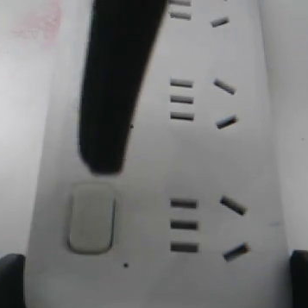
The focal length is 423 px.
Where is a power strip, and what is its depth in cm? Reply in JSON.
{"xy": [163, 285], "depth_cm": 10.1}
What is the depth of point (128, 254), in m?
0.103
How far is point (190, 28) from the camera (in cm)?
13.8
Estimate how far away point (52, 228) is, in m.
0.104
